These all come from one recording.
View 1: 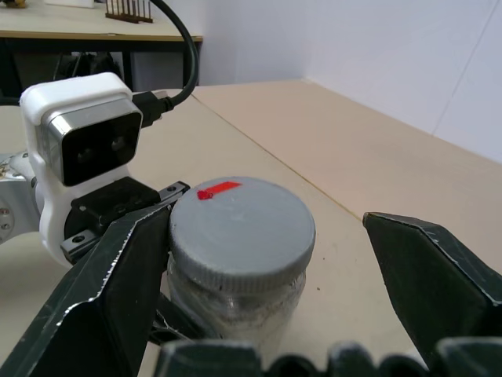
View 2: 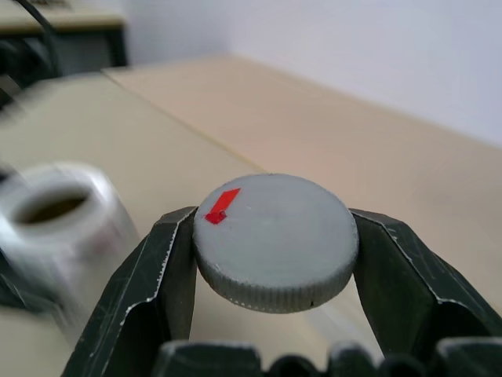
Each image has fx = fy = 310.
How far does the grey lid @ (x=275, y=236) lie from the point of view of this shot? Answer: about 0.085 m
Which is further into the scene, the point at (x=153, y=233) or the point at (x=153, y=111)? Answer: the point at (x=153, y=111)
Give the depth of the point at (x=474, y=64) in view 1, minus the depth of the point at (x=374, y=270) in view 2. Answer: 0.498 m
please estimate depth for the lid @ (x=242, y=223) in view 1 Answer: about 0.094 m
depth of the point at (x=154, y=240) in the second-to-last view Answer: about 0.087 m
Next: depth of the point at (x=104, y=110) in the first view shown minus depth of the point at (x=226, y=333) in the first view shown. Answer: about 0.034 m
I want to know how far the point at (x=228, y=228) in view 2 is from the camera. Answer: about 0.088 m
